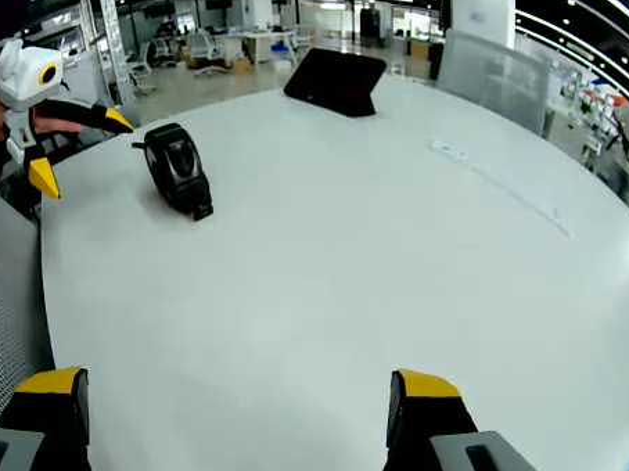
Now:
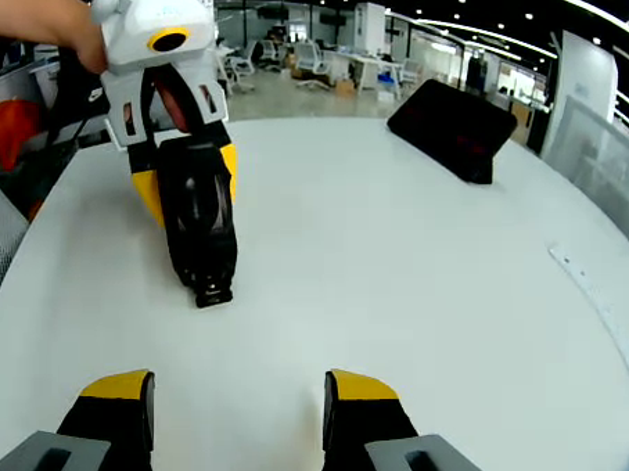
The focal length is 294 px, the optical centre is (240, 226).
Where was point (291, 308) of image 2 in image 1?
[253, 210]
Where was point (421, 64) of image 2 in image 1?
[313, 26]
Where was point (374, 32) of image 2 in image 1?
[262, 6]
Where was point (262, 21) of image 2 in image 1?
[150, 21]
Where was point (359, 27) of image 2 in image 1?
[246, 5]
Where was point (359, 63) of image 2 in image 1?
[251, 39]
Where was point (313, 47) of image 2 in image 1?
[204, 35]
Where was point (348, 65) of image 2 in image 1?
[241, 44]
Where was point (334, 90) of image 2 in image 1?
[232, 71]
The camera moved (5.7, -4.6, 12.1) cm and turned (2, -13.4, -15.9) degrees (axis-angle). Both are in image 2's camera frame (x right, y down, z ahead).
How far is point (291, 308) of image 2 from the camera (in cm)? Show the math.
Match in image 1: (253, 210)
Lens distortion: small
Without the rotation = (253, 210) rotated by (-2, 13.4, 15.9) degrees = (326, 234)
Disparity in y = 234 - 308 = -74 px
Pixels from centre = 234 - 226 = 8 px
Depth = (focal length * move down - pixels from centre * move ahead) / disparity = (294 * (-4.6) - 8 * 12.1) / (-74) = (-1352.4 - 96.8) / (-74) = -1449.2 / (-74) = 19.6 cm
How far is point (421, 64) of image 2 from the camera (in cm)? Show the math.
Match in image 1: (313, 26)
Lens distortion: too large to triangulate
Depth: about 414.5 cm
